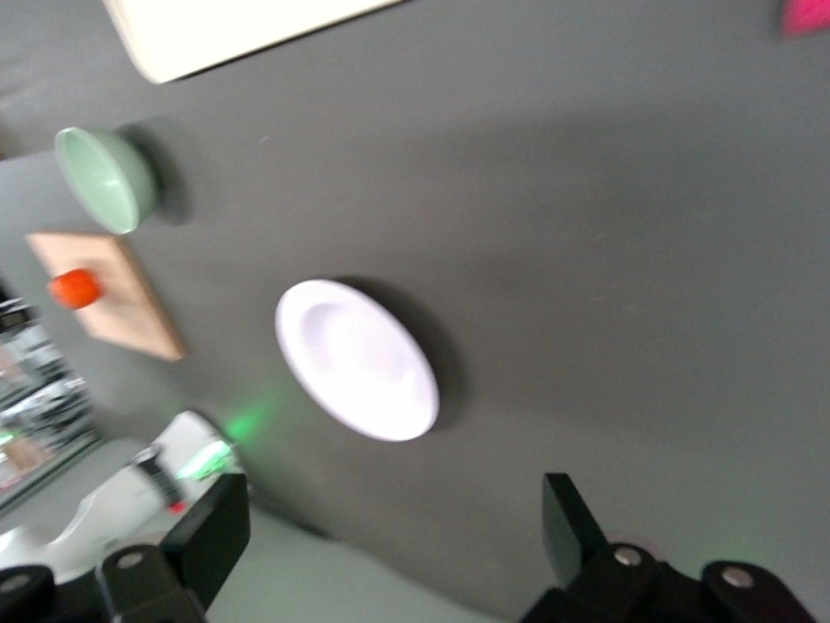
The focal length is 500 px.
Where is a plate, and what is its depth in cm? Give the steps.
Pixel: (358, 358)
Edge pixels: (287, 291), (427, 431)
Apparent size = √((427 - 287)² + (431 - 291)²) = 198 px
True size ≈ 21.8 cm
Distance from the camera = focal length · true size / apparent size = 500 · 21.8 / 198 = 55.1 cm
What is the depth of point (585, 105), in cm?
32.3
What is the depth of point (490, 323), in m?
0.467
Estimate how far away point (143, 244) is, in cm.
76.3
